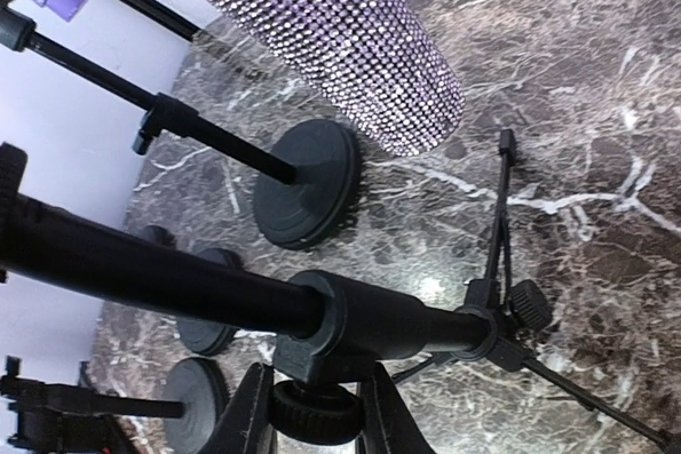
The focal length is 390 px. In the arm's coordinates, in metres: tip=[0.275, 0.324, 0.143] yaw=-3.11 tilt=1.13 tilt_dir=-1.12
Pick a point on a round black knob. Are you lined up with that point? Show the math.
Round black knob: at (529, 304)
Going straight down, the gripper lands at: (315, 378)
Offset right in the image: about 0.038 m
Offset up in the image: about 0.026 m
Image right, in the arm's axes = (cos(yaw), sin(yaw)) = (cos(-3.11), sin(-3.11)) = (-1.000, -0.032)
Image up, in the arm's axes = (-sin(yaw), cos(yaw)) = (0.032, -1.000)
Move = offset right * image right + offset up * image up = 0.038 * (-1.000, -0.032) + 0.026 * (0.032, -1.000) = (-0.037, -0.027) m
New position = tip + move = (0.275, 0.324) + (-0.037, -0.027) = (0.238, 0.297) m
Length of the move = sqrt((-0.037)^2 + (-0.027)^2) = 0.046 m
Lined up (within 0.02 m)? 0.046 >= 0.02, so no
